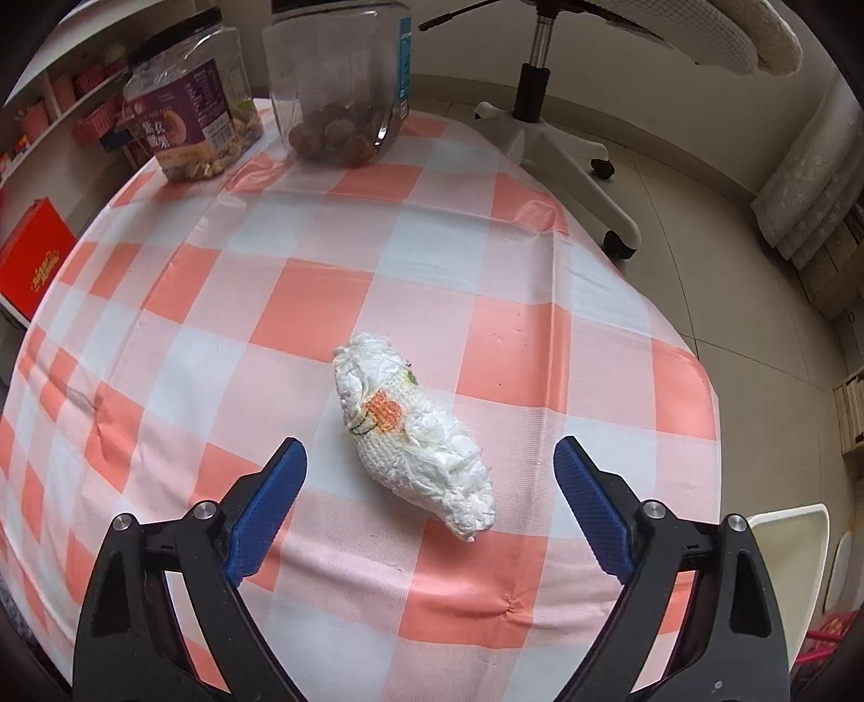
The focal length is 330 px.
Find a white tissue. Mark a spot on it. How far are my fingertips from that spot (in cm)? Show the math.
Where the fingertips would meet: at (434, 445), depth ≈ 12.9 cm
White tissue: at (412, 444), depth ≈ 11.1 cm
Ahead = object depth - fingertip depth = 11.1 - 12.9 = -1.8 cm
Right of the fingertips ≈ -0.8 cm
Down from the fingertips ≈ -0.5 cm
Distance = sqrt(ahead^2 + right^2 + down^2) = sqrt((-1.8)^2 + (-0.8)^2 + (-0.5)^2) = 2.0 cm
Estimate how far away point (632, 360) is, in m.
0.16
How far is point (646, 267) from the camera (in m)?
0.56
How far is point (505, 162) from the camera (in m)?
0.23
